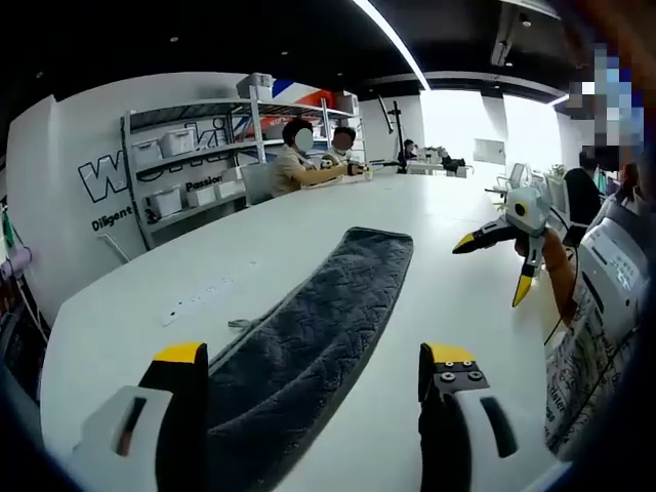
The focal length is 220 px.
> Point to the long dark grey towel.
[308, 337]
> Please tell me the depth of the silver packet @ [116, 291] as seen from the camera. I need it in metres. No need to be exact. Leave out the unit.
no silver packet in this image
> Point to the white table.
[451, 298]
